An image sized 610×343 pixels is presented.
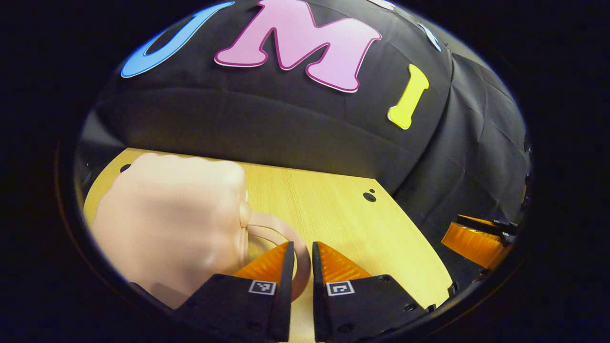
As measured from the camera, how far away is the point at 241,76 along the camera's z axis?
11.22 inches

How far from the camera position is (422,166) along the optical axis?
641 millimetres

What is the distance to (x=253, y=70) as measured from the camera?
28.2 cm

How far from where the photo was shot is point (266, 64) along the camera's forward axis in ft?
0.91

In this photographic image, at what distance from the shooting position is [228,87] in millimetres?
294

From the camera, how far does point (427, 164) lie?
2.050ft

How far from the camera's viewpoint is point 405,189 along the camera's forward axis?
28.07 inches

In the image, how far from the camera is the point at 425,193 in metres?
0.66
